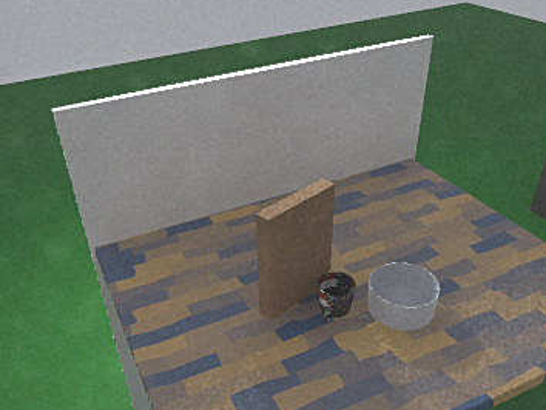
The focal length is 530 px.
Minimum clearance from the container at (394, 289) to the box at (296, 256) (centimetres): 9.2
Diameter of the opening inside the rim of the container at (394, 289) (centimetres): 13.2
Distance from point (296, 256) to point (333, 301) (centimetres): 11.4
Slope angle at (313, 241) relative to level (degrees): 90
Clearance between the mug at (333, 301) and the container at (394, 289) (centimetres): 2.8
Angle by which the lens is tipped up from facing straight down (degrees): 58
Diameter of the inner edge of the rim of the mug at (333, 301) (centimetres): 7.3
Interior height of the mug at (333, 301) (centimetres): 6.1
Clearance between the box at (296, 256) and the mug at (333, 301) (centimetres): 2.3
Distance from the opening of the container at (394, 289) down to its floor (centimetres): 6.0
